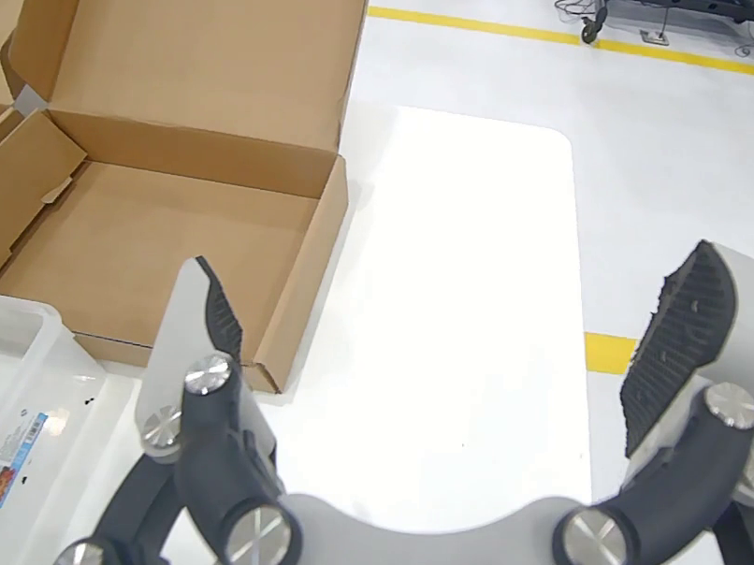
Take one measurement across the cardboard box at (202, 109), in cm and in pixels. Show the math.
True size ≈ 32.6 cm
Edges: (9, 41), (340, 158)
Apparent size = √((340 − 9)² + (158 − 41)²) = 351 px
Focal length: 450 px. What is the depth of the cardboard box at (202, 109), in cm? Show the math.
Depth = focal length × true size ÷ apparent size = 450 × 32.6 ÷ 351 = 41.8 cm
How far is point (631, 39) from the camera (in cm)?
198.7
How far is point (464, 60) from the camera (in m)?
1.80
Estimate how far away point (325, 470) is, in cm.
33.0
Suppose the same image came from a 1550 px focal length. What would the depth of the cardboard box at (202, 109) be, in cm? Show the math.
Depth = focal length × true size ÷ apparent size = 1550 × 32.6 ÷ 351 = 144.0 cm
